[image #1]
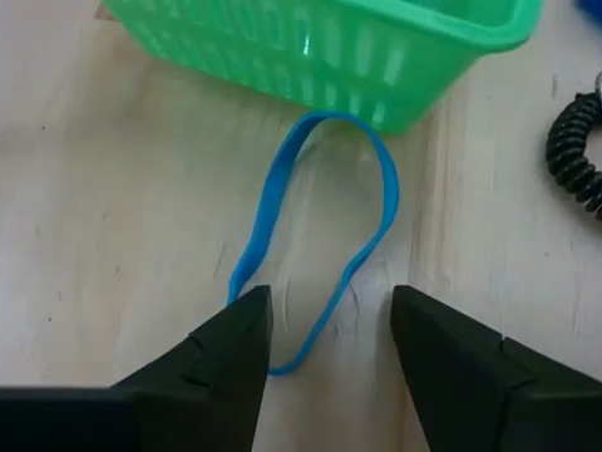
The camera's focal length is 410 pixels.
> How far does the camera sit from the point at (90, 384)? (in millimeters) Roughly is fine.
103 millimetres
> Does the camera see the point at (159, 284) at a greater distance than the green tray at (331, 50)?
Yes
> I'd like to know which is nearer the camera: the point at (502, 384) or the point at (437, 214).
The point at (502, 384)
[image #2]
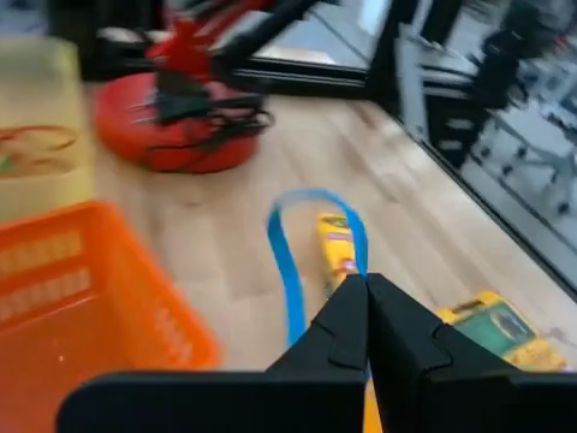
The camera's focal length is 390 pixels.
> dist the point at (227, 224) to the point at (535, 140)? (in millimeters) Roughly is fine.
2752 millimetres
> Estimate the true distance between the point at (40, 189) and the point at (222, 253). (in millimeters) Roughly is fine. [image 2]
110 millimetres
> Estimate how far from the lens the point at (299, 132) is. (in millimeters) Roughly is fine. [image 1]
124 millimetres
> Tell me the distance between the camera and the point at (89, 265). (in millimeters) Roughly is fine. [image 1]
113 millimetres
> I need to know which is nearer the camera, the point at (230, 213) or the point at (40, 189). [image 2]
The point at (40, 189)
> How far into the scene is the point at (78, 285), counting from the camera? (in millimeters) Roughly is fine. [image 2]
218 millimetres
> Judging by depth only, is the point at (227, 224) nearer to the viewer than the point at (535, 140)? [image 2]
Yes
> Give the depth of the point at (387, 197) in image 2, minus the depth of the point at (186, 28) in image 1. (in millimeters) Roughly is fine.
261 millimetres
